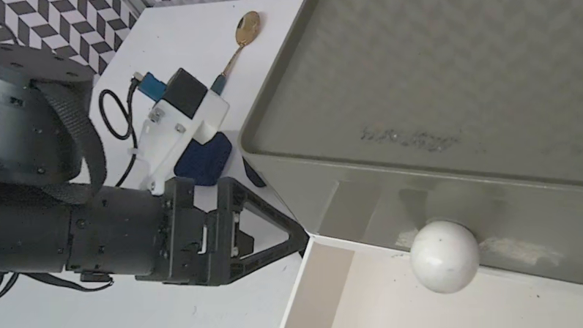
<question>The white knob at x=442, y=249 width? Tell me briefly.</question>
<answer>Just about 2.7 centimeters.</answer>
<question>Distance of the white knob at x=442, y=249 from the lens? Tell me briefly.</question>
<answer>The depth is 19.3 centimeters.</answer>
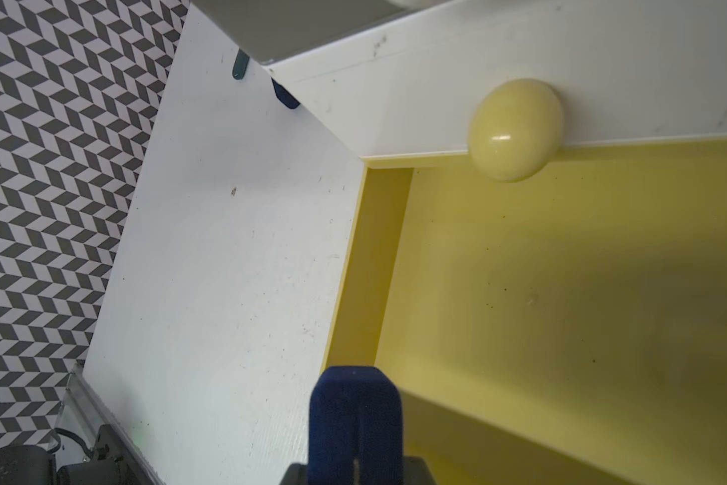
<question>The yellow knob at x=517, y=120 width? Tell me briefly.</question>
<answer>Just about 2.7 centimeters.</answer>
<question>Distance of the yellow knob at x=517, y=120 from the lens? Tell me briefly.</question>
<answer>The depth is 10.2 centimeters.</answer>
